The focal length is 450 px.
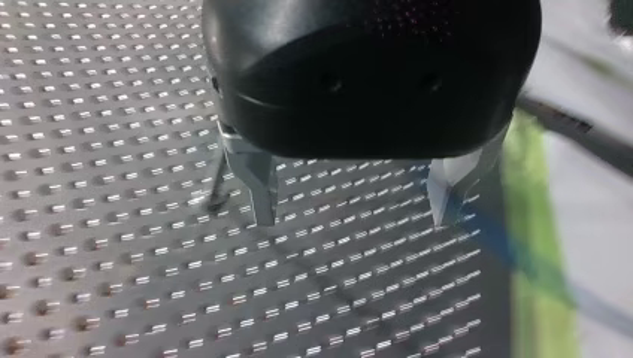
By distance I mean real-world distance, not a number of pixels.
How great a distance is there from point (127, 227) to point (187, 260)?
0.126 ft

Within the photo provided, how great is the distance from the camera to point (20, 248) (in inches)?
8.98

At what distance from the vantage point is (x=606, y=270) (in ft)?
1.259

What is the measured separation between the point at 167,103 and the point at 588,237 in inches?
14.63

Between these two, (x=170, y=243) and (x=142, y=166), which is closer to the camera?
(x=170, y=243)

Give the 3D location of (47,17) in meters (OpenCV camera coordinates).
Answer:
(-0.208, -0.134, 0.344)

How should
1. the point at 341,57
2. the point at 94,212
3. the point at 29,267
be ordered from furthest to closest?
1. the point at 94,212
2. the point at 29,267
3. the point at 341,57

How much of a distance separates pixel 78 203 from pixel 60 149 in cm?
4.2

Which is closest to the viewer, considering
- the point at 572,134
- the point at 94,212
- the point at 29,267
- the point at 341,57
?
the point at 341,57

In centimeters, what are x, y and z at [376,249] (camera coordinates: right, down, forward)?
(3.8, 3.9, 31.0)

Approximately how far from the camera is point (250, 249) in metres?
0.276

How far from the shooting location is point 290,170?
12.91 inches

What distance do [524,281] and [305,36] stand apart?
1.061 feet

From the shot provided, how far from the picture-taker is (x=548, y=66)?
2.052 feet

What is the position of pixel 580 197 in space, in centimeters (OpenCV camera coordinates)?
(24.9, 0.4, 44.0)

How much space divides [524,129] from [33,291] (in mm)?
452

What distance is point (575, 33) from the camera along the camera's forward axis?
0.781 meters

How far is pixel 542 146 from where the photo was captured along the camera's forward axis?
469 mm

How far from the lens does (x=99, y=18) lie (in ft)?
1.193

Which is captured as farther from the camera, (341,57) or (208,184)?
(208,184)

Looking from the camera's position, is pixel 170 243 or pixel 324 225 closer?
pixel 170 243

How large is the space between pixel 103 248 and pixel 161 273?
3.3 centimetres

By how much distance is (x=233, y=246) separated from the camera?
0.893ft
